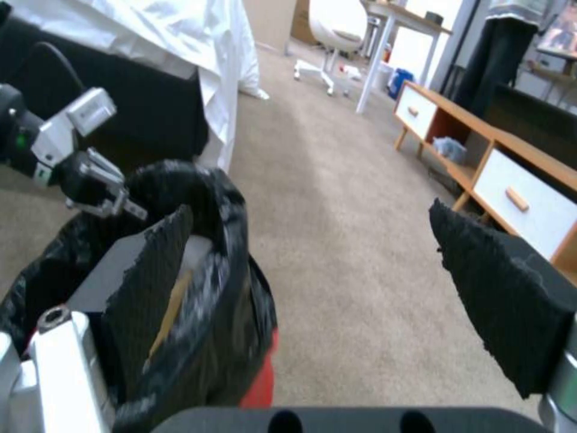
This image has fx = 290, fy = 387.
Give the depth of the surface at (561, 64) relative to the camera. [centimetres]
Relative to the camera, the surface at (561, 64) sits at a depth of 248.5 cm.
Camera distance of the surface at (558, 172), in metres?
The depth of the surface at (558, 172) is 1.159 m.
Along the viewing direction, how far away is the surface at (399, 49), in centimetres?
The distance from the camera to the surface at (399, 49) is 413.9 cm.
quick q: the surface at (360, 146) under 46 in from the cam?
no
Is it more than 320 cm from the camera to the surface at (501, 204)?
no
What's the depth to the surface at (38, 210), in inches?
The surface at (38, 210) is at a depth of 29.5 in.
